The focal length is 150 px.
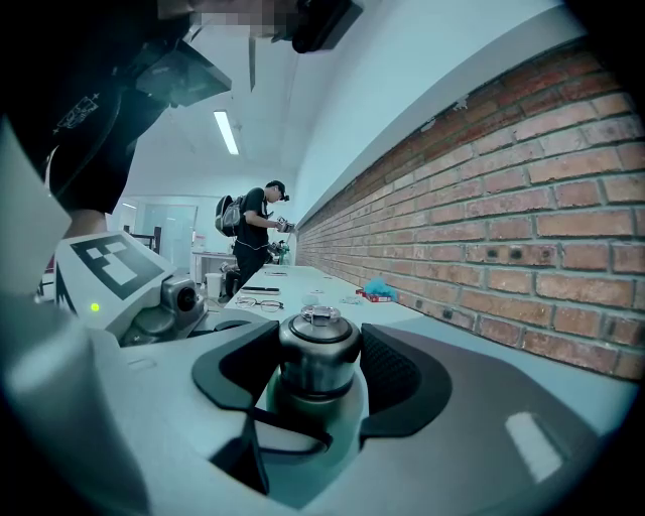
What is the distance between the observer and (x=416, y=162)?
463 millimetres

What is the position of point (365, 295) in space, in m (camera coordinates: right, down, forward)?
(0.179, 0.165, 0.596)

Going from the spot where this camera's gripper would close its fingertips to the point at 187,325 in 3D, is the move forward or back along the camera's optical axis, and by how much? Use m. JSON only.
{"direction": "back", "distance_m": 0.024}

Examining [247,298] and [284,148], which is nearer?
[247,298]

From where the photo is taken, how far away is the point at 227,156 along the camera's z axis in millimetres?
2980

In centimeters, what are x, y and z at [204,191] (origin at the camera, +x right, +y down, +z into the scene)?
(-282.7, -152.9, 294.7)

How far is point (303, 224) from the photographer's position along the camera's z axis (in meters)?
2.75

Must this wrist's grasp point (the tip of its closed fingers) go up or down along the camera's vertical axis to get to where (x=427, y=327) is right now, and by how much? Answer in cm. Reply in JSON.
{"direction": "down", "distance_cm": 14.2}

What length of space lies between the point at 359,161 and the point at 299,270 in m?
1.01

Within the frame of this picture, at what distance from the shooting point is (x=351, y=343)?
83 mm

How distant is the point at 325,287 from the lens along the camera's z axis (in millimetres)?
749

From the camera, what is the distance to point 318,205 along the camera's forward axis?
1503mm

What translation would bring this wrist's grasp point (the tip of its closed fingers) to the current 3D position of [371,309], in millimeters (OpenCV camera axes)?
(172, 128, 368)

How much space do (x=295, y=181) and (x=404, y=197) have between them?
11.928ft

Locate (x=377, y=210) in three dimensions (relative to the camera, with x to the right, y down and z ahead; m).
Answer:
(0.277, -0.226, 0.711)

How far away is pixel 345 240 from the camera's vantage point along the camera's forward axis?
1061mm

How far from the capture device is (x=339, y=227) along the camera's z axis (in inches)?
46.38

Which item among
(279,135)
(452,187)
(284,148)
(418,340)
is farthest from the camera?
(284,148)

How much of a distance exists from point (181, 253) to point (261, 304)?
13.099 feet

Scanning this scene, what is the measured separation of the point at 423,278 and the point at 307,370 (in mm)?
500

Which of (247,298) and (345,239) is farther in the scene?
(345,239)

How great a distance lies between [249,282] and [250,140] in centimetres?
332.0

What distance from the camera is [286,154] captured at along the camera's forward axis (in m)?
3.06

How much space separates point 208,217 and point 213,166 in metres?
1.31

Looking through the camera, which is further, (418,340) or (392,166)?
(392,166)

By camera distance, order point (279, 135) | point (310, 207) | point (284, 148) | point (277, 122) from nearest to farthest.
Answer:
1. point (310, 207)
2. point (277, 122)
3. point (279, 135)
4. point (284, 148)

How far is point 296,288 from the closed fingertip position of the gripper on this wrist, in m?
0.59
